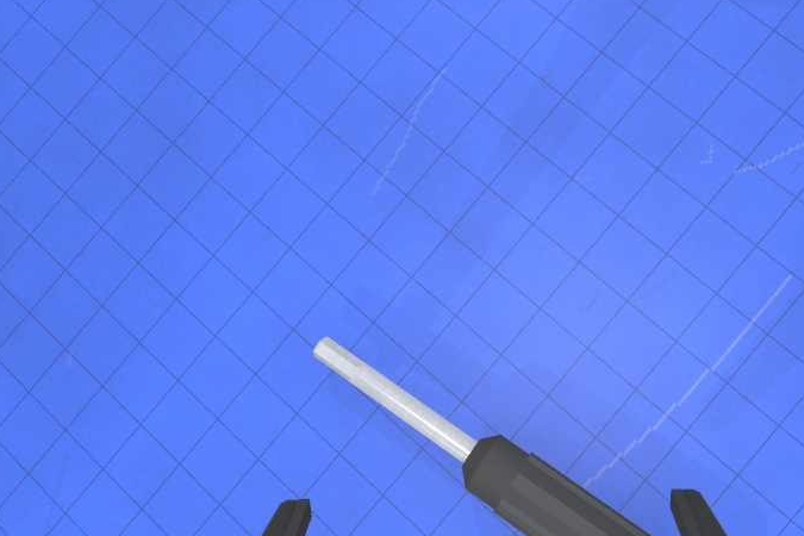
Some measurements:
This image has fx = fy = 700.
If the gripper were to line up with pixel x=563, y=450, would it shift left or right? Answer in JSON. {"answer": "right"}
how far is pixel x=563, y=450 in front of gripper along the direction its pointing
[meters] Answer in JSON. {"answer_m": 0.014}
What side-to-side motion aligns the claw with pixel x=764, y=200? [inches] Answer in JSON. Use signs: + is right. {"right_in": 2.3}
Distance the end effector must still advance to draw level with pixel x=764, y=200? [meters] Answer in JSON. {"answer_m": 0.031}
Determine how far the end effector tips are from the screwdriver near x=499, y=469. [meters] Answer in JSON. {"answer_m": 0.006}
